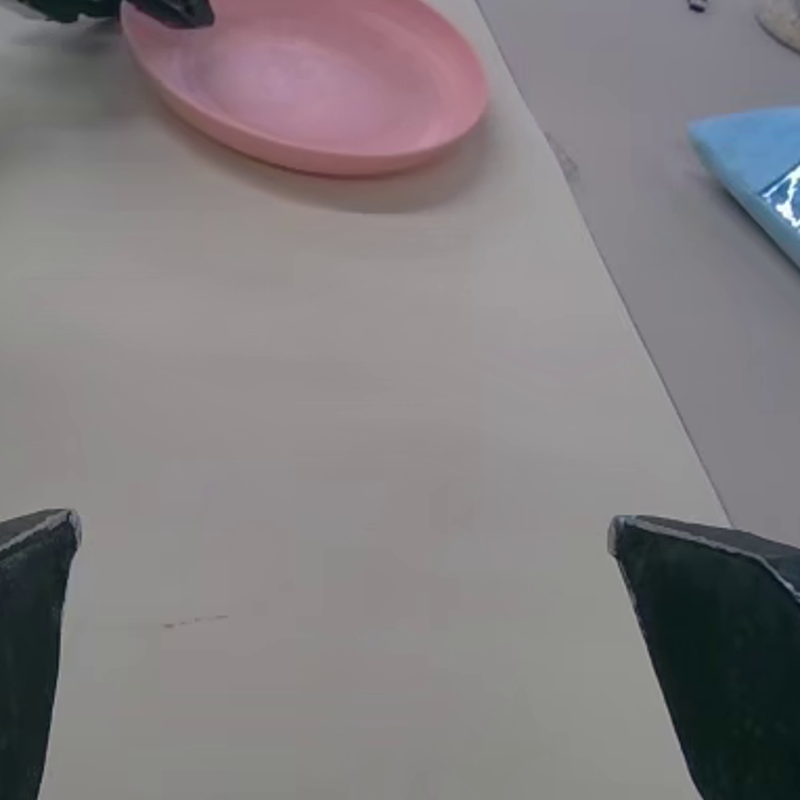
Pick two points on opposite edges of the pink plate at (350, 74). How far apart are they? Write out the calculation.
Physical span ≈ 20.3 cm
Edges: (123, 10), (480, 112)
Span in the image = √((480 - 123)² + (112 - 10)²) = 371 px
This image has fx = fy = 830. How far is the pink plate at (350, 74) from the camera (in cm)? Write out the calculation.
Distance from the camera = focal length · physical span / span in the image = 830 · 20.3 / 371 = 45.4 cm
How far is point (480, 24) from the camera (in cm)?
57.0
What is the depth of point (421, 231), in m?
0.41
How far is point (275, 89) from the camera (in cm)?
45.2
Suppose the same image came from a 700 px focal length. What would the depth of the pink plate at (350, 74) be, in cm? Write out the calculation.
Distance from the camera = focal length · physical span / span in the image = 700 · 20.3 / 371 = 38.3 cm
